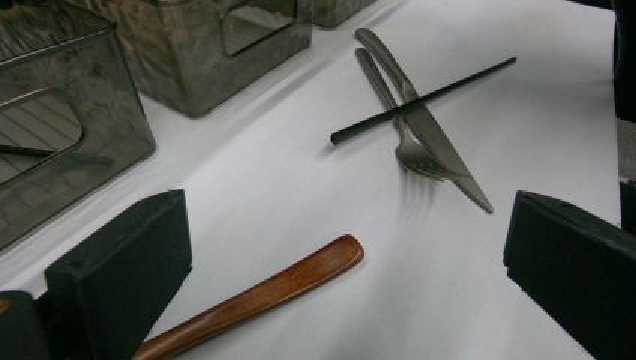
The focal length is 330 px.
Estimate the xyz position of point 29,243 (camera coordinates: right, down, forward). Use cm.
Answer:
(-14.0, 3.1, 15.7)

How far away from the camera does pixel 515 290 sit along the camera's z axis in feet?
0.523

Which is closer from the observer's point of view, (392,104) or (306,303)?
(306,303)

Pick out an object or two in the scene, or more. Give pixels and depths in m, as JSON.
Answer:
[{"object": "fork", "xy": [408, 150], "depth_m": 0.217}, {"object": "knife", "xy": [441, 153], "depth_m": 0.217}, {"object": "wooden spoon", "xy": [261, 296], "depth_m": 0.144}]

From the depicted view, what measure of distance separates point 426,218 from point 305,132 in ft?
0.322

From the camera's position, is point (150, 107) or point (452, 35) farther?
point (452, 35)

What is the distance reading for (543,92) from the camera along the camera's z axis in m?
0.282

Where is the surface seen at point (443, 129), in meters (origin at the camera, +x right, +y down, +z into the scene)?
(0.092, -0.037, 0.239)

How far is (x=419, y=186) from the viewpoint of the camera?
20.0cm

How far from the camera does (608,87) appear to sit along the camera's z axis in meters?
0.295

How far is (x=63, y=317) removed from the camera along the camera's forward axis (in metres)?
0.051

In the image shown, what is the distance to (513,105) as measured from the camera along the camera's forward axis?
0.871 ft

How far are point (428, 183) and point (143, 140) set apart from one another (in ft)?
0.569

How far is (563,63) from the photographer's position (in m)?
0.320

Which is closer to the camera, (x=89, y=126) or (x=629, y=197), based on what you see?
(x=89, y=126)

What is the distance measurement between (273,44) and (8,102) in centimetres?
17.4

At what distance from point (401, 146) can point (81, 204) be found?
0.193m

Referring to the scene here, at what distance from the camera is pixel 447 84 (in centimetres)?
28.0
